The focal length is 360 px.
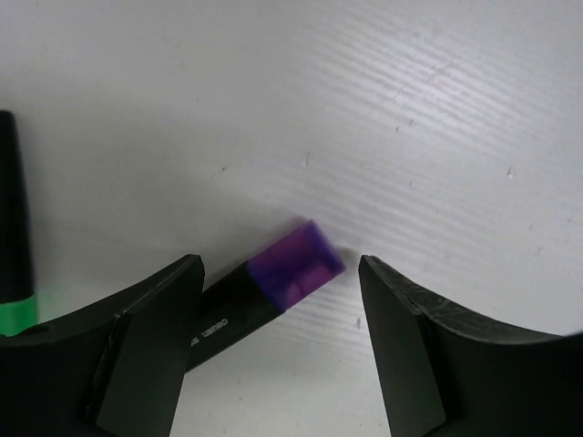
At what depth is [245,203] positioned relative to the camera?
14.7cm

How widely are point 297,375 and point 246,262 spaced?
64 mm

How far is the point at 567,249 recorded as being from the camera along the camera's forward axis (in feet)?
0.54

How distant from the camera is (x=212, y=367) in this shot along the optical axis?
16.6 cm

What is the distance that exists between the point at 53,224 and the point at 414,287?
140 mm

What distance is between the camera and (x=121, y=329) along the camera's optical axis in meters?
0.08

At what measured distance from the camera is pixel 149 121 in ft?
0.45

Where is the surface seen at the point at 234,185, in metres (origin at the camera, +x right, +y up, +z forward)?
(-0.024, 0.016, 0.145)

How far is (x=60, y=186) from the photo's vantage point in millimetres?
140

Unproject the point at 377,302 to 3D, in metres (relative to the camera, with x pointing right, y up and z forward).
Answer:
(0.027, -0.026, 0.117)

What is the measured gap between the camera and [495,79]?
0.462 ft

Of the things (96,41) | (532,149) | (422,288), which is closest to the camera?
(422,288)

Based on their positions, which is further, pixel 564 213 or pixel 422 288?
pixel 564 213

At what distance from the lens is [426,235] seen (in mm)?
157

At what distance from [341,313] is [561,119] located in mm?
125

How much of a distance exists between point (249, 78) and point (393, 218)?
82 mm

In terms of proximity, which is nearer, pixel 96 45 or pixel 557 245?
pixel 96 45

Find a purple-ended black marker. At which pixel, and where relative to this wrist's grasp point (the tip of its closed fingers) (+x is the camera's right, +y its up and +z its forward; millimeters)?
(274, 291), offset (-2, -11, -6)
